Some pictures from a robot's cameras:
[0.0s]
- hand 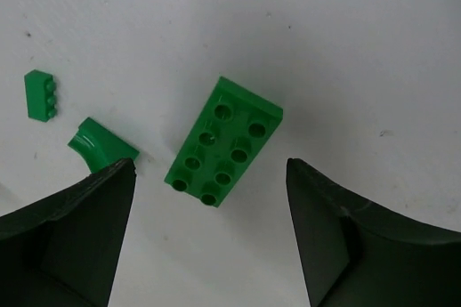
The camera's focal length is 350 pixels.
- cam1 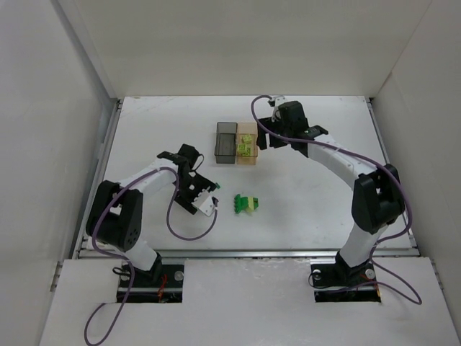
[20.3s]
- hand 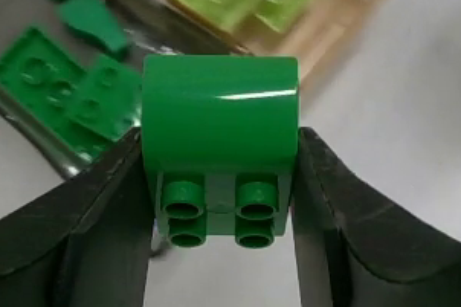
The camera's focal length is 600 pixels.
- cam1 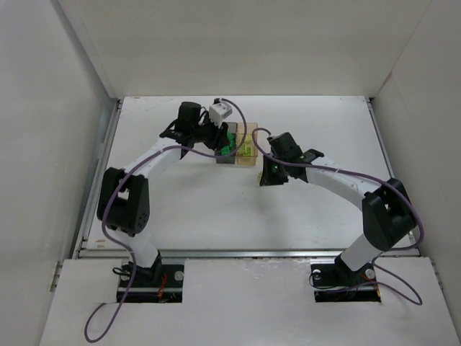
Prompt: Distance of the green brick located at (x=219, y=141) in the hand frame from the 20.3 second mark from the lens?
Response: ~12.4 cm

